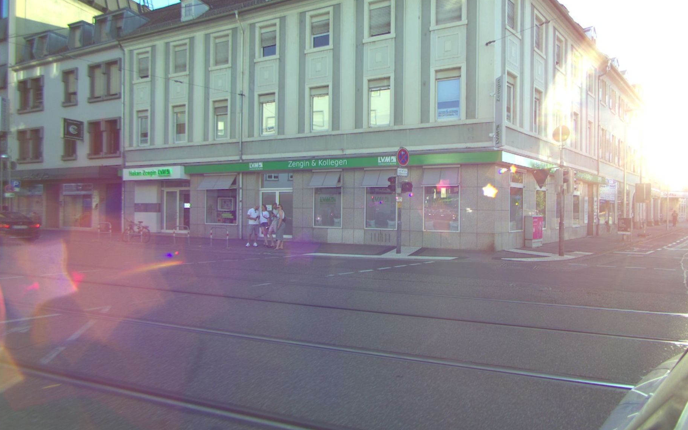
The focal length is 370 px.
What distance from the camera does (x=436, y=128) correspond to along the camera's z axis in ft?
49.2

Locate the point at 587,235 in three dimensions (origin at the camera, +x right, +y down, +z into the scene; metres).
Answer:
(14.54, 1.20, 22.28)

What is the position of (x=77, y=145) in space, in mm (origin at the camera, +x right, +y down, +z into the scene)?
(-17146, -4335, 23908)

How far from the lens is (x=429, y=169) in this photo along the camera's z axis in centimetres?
1495

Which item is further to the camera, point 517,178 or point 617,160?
point 617,160

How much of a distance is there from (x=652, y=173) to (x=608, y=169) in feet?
59.6

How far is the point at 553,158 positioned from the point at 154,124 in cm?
2146

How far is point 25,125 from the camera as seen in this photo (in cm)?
2618

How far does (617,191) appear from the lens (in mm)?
23901

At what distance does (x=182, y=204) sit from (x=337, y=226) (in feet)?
37.4

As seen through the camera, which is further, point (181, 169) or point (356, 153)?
point (181, 169)

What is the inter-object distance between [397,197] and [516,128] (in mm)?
6253

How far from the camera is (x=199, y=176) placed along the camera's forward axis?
19.9 m

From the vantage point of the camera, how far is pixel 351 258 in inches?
472

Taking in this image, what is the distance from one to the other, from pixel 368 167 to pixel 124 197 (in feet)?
66.2

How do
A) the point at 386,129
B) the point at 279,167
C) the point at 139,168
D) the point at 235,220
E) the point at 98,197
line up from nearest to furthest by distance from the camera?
the point at 386,129
the point at 279,167
the point at 235,220
the point at 139,168
the point at 98,197

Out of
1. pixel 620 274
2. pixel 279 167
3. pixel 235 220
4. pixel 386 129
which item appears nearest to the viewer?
pixel 620 274

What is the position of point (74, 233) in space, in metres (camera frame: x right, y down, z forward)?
(-15.75, 1.05, 21.86)

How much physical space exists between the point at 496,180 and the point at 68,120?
2470 centimetres

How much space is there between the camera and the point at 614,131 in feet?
87.0

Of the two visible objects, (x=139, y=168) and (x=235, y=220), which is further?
(x=139, y=168)

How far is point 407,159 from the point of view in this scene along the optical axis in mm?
13420

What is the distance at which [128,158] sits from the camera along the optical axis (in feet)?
72.4
